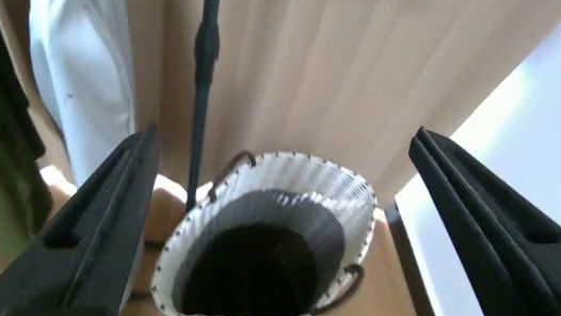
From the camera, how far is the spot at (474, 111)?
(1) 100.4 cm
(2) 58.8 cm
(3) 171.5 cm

(1) 100.4 cm

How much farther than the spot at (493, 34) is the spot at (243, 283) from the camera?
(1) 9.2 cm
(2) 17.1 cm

(2) 17.1 cm

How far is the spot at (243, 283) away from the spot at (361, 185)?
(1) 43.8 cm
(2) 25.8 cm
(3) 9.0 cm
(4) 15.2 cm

(1) 43.8 cm

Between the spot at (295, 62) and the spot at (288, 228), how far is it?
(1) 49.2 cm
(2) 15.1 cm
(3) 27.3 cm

(1) 49.2 cm

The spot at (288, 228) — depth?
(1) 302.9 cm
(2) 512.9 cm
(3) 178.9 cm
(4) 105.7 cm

(4) 105.7 cm

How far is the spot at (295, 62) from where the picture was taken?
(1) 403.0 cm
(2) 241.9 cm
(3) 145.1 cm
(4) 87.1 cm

(4) 87.1 cm

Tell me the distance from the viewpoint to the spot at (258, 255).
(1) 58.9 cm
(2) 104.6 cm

(2) 104.6 cm

